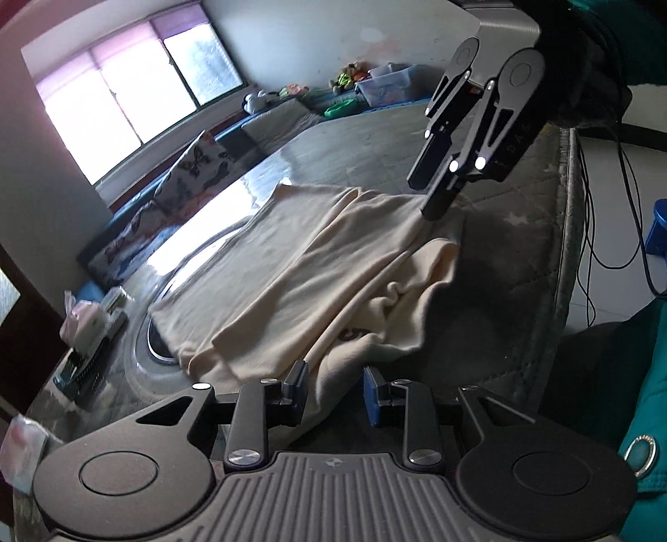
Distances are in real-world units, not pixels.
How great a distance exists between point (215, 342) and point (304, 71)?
10.096 ft

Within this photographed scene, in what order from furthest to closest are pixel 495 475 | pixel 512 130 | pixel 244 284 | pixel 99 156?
pixel 99 156
pixel 244 284
pixel 512 130
pixel 495 475

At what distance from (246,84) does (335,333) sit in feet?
12.197

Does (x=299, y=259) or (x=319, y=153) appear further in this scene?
(x=319, y=153)

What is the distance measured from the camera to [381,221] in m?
0.277

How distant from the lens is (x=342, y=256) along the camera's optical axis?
0.268m

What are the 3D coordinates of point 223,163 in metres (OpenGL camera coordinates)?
(-0.803, 0.926, -1.983)

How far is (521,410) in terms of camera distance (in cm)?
7.4

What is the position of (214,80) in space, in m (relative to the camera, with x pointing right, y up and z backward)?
(-1.325, 2.318, -2.612)

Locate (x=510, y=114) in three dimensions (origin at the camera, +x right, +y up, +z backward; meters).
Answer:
(0.100, 0.102, -0.135)

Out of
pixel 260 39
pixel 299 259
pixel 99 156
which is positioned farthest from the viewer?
pixel 260 39

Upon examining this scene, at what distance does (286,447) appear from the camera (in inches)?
6.71

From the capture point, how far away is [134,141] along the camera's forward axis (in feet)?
7.272

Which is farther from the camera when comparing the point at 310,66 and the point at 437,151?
the point at 310,66

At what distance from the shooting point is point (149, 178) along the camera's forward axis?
204.3 centimetres

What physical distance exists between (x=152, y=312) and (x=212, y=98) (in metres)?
3.301

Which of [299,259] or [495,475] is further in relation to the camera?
[299,259]

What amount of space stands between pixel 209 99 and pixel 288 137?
1.371m

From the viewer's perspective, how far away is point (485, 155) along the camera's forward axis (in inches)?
6.05

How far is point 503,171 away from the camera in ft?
0.507

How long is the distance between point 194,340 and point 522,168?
40.3cm

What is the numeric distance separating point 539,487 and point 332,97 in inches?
112.65

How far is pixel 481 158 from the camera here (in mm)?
157
